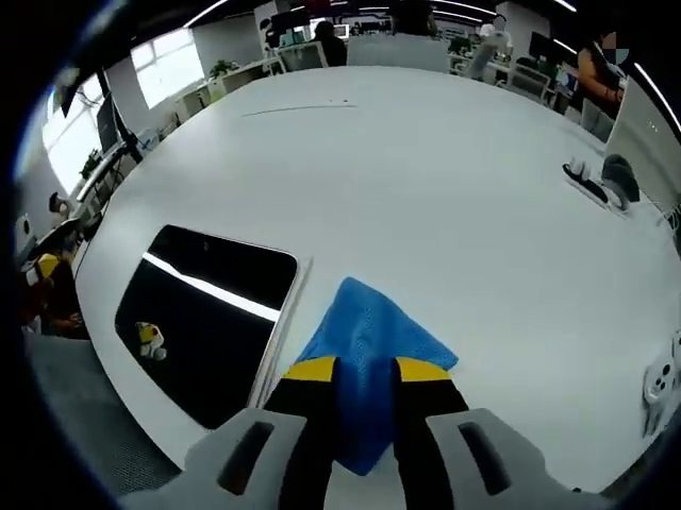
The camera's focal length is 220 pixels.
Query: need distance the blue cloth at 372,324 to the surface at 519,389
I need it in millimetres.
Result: 124 mm
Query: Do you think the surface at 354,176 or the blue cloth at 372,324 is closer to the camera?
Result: the blue cloth at 372,324
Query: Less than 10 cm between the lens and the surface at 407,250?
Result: no
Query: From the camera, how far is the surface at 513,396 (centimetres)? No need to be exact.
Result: 10 cm
